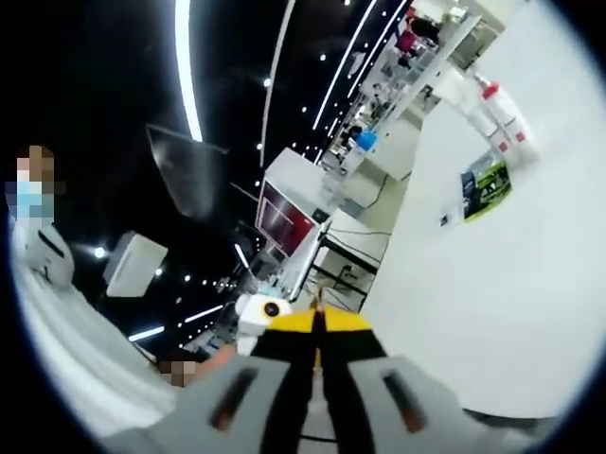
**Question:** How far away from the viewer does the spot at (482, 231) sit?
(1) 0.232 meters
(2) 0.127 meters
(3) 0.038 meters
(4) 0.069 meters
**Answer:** 1

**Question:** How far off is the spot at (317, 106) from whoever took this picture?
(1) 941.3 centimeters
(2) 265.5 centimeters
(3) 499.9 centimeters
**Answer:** 3

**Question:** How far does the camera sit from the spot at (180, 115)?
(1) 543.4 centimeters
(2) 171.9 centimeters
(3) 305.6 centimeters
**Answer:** 2

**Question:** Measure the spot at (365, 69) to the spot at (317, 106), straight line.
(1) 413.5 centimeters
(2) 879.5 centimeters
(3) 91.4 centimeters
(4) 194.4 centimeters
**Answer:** 4

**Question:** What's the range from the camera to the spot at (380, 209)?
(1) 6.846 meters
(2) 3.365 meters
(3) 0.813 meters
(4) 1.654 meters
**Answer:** 2

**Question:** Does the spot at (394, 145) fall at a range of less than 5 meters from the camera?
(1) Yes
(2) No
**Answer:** 1

